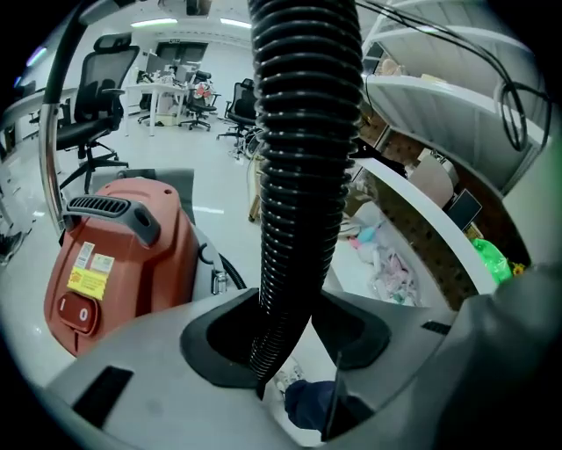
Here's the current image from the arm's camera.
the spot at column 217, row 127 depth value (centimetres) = 256.9
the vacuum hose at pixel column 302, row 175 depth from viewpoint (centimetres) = 5.1
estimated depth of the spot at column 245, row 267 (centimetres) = 58.8
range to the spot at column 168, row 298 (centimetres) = 10.7
